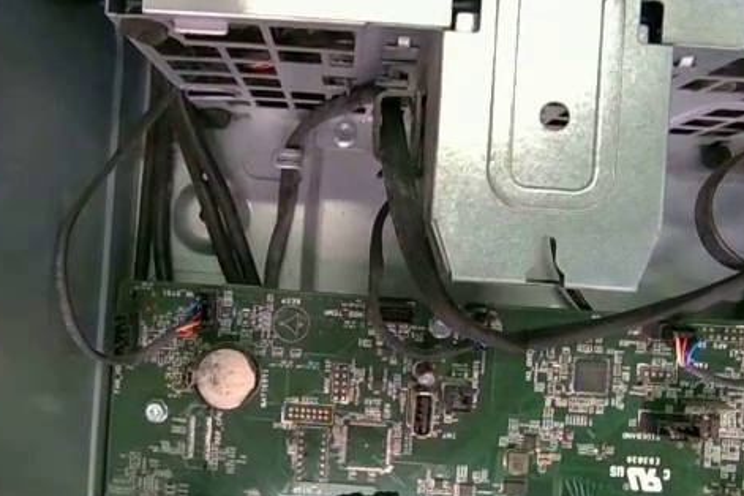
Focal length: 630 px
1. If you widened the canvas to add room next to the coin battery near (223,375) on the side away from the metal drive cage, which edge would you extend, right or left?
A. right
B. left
B
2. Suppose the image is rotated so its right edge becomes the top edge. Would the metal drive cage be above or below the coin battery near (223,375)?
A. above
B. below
A
